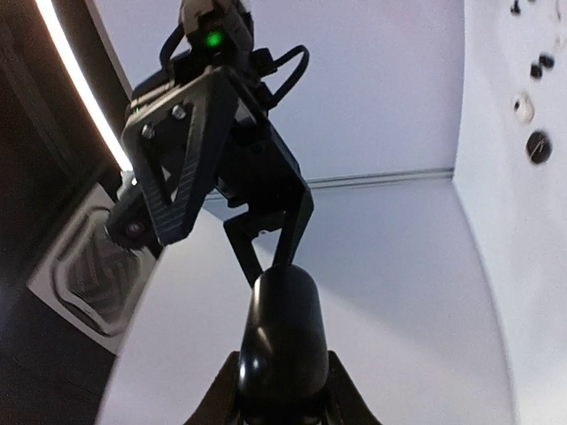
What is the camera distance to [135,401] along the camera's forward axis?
562 millimetres

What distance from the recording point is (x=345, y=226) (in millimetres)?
840

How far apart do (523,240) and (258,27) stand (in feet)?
2.465

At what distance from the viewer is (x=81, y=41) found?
1.586 meters

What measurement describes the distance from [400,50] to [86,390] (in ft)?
8.449

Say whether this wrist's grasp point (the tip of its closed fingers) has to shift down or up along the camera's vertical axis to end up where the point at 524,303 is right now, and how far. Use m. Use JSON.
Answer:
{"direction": "down", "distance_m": 0.121}

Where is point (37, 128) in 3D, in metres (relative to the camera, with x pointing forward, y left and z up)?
(1.621, 1.735, 0.567)

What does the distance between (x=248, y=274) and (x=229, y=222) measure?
4.7cm

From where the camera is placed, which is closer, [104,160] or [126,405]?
[126,405]

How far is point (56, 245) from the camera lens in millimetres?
1633

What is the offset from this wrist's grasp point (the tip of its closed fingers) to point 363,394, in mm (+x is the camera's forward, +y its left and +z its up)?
(410, -163, -315)

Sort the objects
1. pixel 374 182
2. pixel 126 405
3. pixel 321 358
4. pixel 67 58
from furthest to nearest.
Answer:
pixel 67 58, pixel 374 182, pixel 126 405, pixel 321 358

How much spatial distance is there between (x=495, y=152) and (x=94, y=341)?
97.72 inches

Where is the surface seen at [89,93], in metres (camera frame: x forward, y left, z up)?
(1.587, 1.233, 0.742)

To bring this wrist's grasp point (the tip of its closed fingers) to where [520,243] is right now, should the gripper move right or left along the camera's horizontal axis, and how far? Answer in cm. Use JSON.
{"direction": "right", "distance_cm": 44.2}

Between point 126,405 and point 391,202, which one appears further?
point 391,202

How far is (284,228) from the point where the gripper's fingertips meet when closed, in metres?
0.108

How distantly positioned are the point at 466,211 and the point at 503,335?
1.205ft

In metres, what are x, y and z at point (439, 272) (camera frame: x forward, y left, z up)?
(0.651, -0.385, -0.155)

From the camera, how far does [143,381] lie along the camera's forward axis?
1.974ft

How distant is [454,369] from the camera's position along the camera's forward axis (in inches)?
18.87

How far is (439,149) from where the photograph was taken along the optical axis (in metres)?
0.832

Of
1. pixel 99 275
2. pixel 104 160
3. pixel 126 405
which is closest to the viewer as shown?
pixel 126 405

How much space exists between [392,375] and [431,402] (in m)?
0.099

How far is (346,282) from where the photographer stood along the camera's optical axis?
70.6 cm

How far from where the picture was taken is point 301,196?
202 millimetres

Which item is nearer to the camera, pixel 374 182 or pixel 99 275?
pixel 374 182
